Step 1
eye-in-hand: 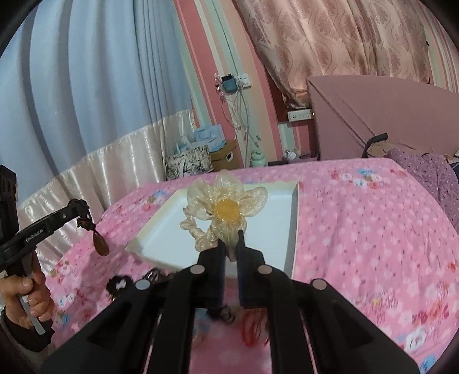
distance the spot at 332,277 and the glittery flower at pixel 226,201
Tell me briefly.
About 19.3 centimetres.
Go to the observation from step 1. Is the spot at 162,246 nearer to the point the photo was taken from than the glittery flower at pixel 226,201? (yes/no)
No
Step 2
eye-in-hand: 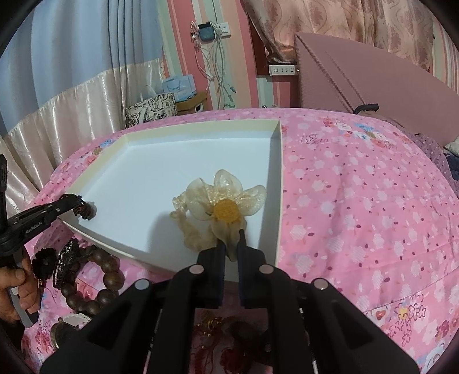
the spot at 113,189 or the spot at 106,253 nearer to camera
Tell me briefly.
The spot at 106,253 is in front.
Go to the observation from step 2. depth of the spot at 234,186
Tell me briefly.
The camera is 14.0 centimetres from the spot at 234,186.
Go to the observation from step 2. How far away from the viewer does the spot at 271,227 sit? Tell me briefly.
Around 14.9 centimetres.
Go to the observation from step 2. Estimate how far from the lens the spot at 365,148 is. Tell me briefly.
21.5 centimetres.
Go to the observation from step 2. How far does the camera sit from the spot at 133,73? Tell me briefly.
The depth is 66.8 centimetres.
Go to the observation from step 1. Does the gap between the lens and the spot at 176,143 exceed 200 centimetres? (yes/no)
No
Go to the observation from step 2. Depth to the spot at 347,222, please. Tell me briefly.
Roughly 14.0 centimetres from the viewpoint.
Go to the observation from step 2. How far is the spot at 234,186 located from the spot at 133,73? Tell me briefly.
They're about 92.6 centimetres apart.
